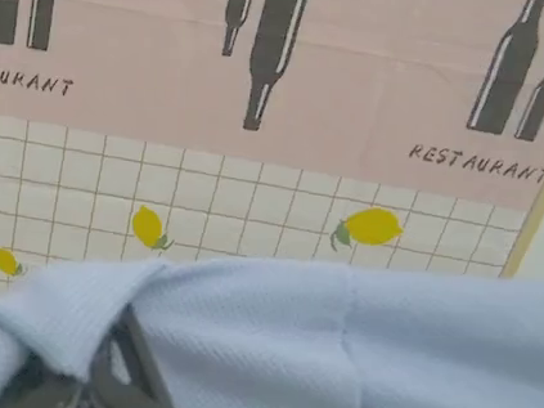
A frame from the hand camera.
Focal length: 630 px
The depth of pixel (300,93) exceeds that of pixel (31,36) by 0.106m.
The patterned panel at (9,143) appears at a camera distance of 0.740m.
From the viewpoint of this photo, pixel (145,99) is 0.766m away.
